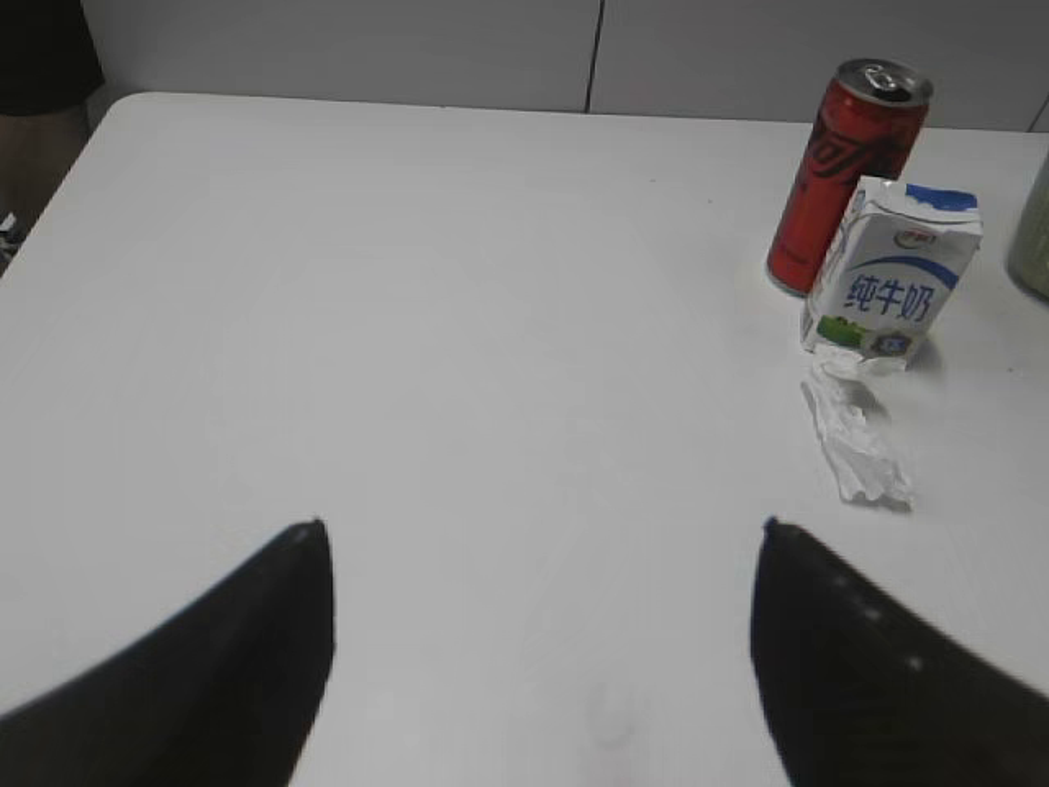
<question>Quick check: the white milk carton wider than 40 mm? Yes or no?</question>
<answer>Yes</answer>
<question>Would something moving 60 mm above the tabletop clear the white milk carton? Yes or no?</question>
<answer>No</answer>
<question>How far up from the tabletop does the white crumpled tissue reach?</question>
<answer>26 mm</answer>
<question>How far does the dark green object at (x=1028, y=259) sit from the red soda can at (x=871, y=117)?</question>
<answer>206 mm</answer>
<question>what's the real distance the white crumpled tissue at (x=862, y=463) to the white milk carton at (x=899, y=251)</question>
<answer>119 mm</answer>
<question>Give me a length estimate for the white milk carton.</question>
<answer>99 mm</answer>
